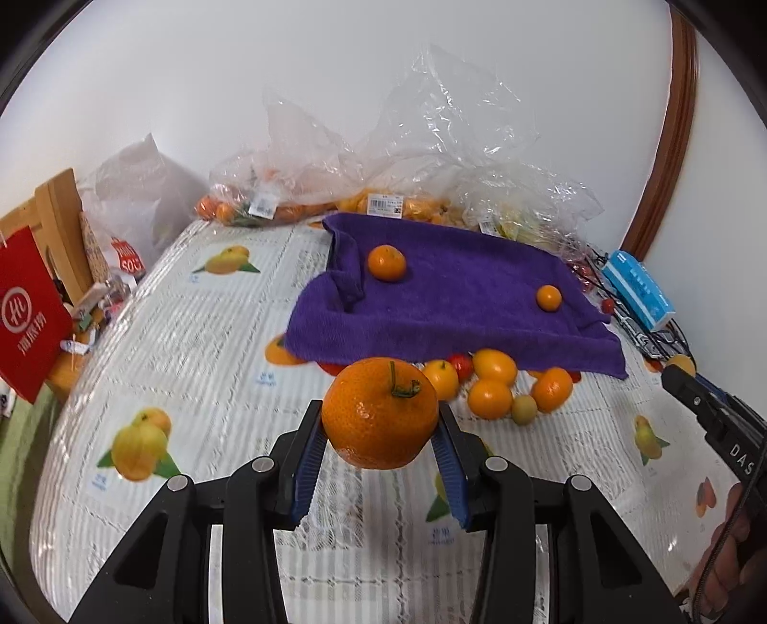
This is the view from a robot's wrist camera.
1. With the gripper opened to 20 millimetres, will the stemmed mandarin near <380, 413> fit between the fingers?
A) No
B) Yes
A)
2. please estimate depth for the stemmed mandarin near <380, 413>
A) 135 millimetres
B) 91 millimetres
B)
3. What's the 3D distance the stemmed mandarin near <380, 413> to the table near <202, 346>?
A) 129 millimetres
B) 211 millimetres
B)
4. From where this photo was taken, how far away is the table near <202, 346>?
A) 230 millimetres
B) 439 millimetres
A)
